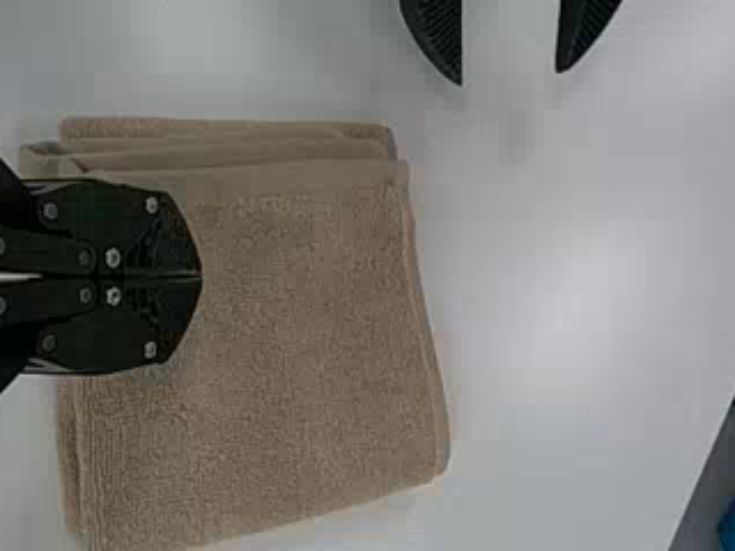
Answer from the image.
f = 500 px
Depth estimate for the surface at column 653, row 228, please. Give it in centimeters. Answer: ~40.6 centimeters
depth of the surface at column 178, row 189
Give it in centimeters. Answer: ~23.9 centimeters
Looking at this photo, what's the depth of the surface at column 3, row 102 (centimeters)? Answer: ~24.1 centimeters
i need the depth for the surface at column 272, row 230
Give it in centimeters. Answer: ~25.5 centimeters
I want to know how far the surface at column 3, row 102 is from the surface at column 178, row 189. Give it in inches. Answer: ~3.8 inches
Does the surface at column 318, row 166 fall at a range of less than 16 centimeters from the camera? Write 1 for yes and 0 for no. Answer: 0
